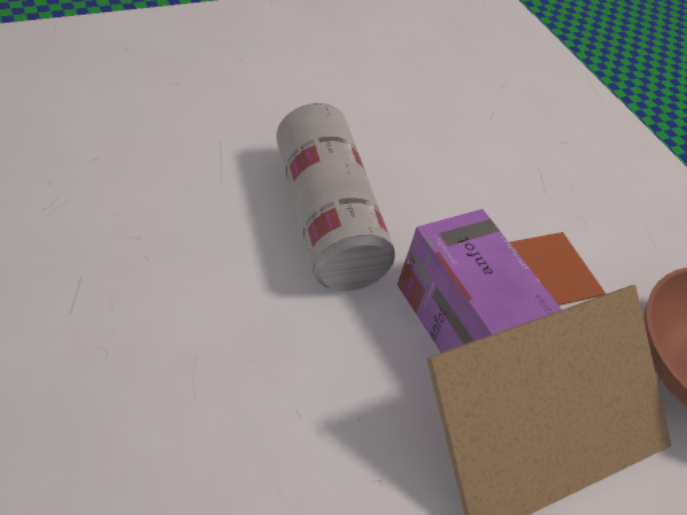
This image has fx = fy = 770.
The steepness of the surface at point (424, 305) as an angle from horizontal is 90 deg.
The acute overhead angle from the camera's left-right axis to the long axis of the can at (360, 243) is 76 deg.
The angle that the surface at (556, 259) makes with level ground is 0 deg.
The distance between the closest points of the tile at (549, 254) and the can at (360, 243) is 9.1 centimetres.
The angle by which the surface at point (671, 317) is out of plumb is 50 deg.
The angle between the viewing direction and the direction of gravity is 42 deg.
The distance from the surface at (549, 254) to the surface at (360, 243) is 16.3 centimetres.
